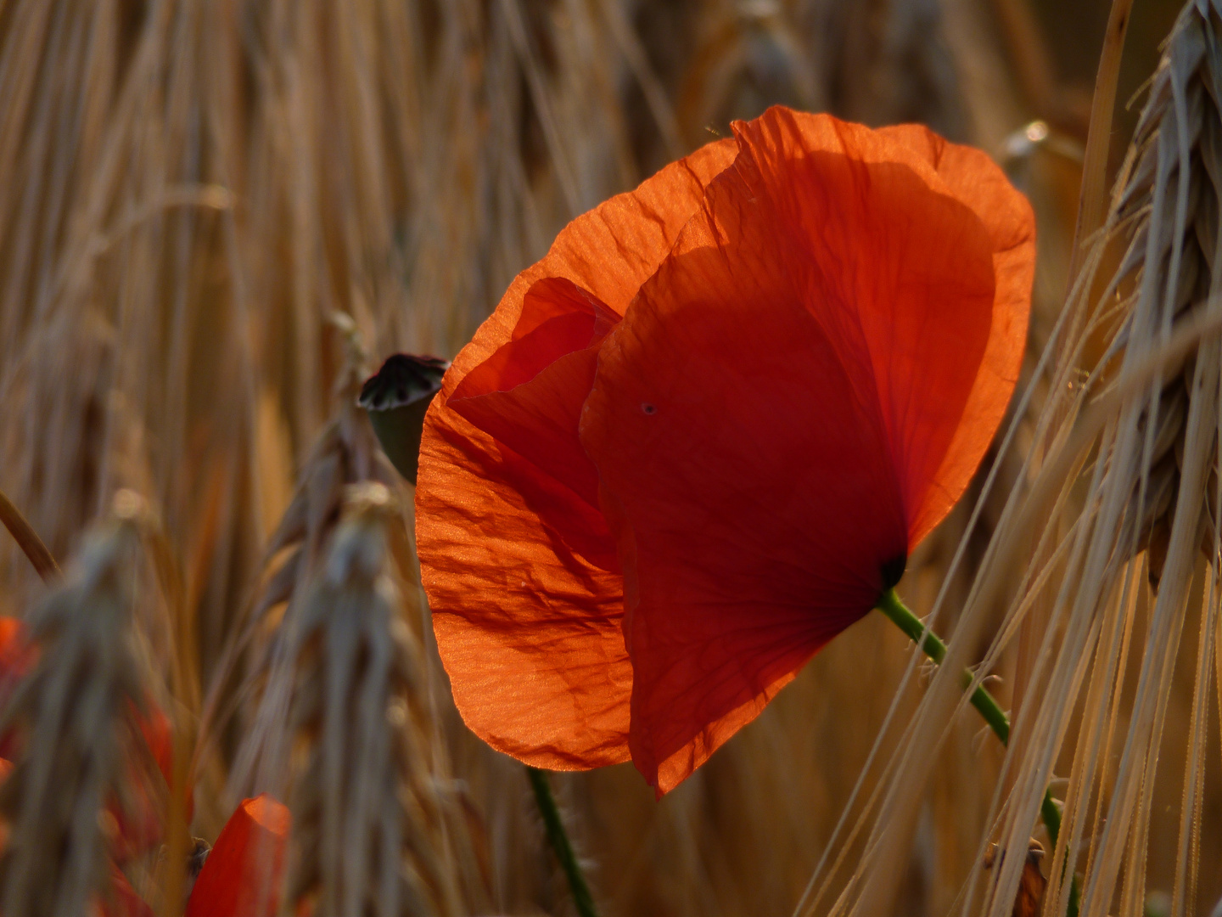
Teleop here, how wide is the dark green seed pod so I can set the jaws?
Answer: 8 mm.
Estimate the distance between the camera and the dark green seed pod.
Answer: 183 mm.
